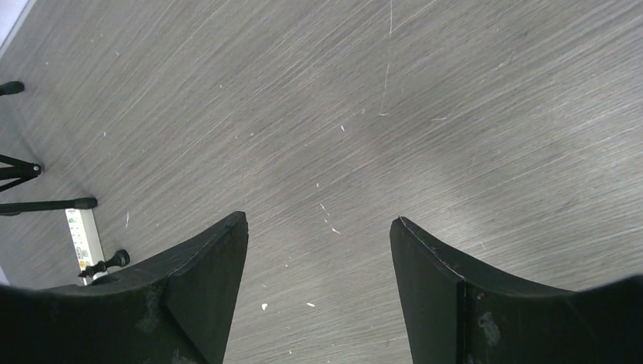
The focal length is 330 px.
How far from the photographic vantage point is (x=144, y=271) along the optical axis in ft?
0.269

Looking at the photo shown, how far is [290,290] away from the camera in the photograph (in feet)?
1.246

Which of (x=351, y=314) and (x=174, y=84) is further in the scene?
(x=174, y=84)

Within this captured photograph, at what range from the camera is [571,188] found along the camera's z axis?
0.249m

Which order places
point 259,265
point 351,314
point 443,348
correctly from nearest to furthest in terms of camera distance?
point 443,348
point 351,314
point 259,265

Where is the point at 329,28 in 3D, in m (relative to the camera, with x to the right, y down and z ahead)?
(0.008, -0.140, 0.303)

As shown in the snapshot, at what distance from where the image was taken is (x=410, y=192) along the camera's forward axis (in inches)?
11.86

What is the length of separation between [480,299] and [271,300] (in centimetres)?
36.2

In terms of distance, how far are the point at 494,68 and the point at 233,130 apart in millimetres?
260

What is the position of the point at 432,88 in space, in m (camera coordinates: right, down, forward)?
(0.093, -0.078, 0.277)

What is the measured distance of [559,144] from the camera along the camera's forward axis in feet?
0.811

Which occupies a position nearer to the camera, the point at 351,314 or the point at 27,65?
the point at 351,314

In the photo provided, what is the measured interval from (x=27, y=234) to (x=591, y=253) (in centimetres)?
82.3

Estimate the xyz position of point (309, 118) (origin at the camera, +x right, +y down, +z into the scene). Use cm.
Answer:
(-1.2, -6.3, 32.8)

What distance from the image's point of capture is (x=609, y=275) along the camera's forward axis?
0.249 metres

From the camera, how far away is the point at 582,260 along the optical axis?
255mm

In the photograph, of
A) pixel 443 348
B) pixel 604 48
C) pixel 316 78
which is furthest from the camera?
pixel 316 78

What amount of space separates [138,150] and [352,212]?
0.990 feet

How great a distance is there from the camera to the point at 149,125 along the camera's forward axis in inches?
16.63

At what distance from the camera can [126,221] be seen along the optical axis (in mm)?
479

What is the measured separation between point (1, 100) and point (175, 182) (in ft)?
1.297

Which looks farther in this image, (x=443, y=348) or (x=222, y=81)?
(x=222, y=81)

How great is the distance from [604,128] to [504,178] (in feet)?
0.241
